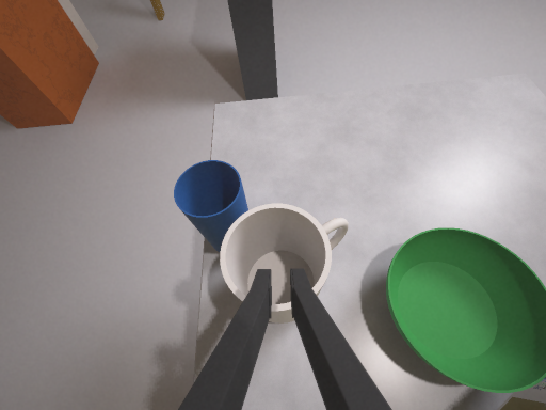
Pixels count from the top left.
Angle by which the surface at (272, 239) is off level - 89 deg
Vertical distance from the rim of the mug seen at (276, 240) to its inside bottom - 106 millimetres
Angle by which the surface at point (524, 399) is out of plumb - 0 deg
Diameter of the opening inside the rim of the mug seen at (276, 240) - 83 millimetres
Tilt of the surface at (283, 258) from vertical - 90 deg
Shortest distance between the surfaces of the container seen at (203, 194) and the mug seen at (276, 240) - 13 millimetres
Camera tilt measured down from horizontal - 60 deg
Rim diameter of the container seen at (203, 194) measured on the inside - 63 millimetres
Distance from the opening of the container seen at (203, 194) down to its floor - 110 millimetres
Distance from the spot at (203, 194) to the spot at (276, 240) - 100 millimetres
